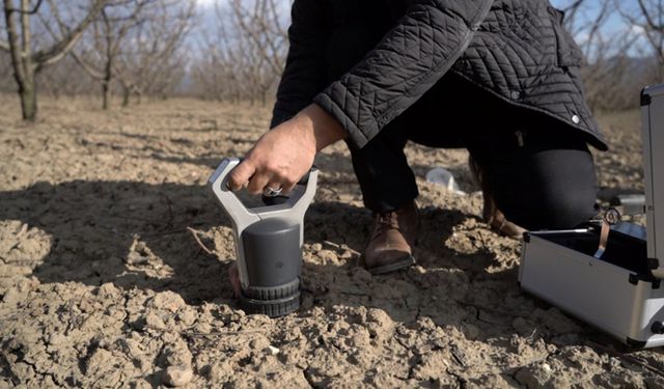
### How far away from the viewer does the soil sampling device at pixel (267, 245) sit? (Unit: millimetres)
894 mm.

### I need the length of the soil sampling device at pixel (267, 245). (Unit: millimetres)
239 mm.

